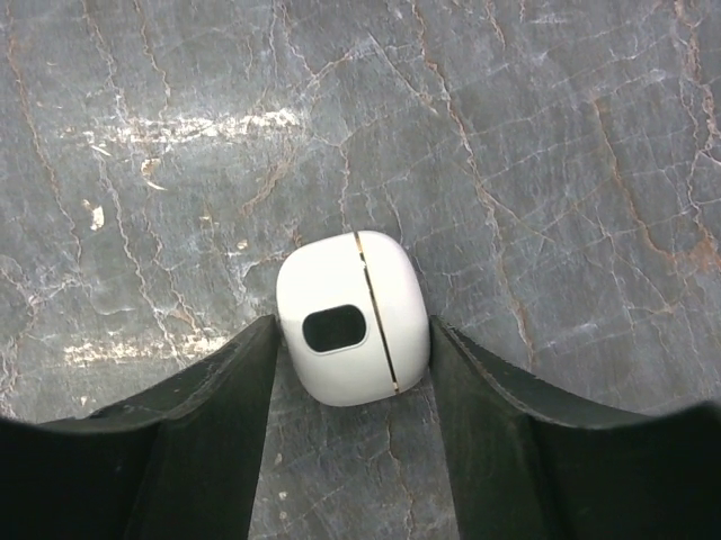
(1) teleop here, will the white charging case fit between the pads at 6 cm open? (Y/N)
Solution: Y
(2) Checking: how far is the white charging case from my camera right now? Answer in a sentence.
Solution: From where the picture was taken, the white charging case is about 13.2 cm away.
